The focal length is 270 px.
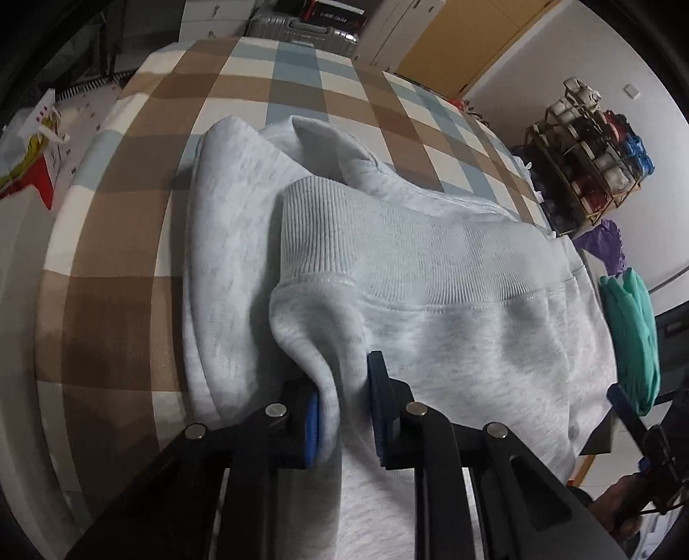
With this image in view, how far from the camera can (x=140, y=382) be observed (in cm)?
9.9

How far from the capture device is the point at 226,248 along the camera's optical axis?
0.110 m

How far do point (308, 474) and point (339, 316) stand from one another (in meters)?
0.067

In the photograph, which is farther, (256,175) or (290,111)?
(290,111)

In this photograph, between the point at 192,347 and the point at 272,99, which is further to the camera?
the point at 272,99

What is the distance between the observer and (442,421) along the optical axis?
7.0 centimetres

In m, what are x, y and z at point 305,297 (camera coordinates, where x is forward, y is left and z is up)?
(0.103, 0.016, -0.003)

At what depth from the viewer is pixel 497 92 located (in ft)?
4.141

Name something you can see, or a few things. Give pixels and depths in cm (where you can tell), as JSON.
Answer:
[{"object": "green garment", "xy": [633, 328]}, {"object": "paper bag", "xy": [30, 151]}, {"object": "wire shelf", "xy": [590, 164]}, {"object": "light grey sweatshirt", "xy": [452, 267], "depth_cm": 15.7}, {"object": "plaid bed cover", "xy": [129, 280], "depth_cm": 11.1}]

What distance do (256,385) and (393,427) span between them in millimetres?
62

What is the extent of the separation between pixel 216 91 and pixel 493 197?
1.211ft

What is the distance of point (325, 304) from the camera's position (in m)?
0.103

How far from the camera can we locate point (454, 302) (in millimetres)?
149

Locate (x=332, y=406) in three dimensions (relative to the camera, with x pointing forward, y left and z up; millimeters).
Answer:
(94, 5, -43)

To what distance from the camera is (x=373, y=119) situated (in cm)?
26.4

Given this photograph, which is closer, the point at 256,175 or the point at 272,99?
the point at 256,175

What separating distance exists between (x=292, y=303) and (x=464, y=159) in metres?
0.359

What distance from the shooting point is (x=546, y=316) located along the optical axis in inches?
6.63
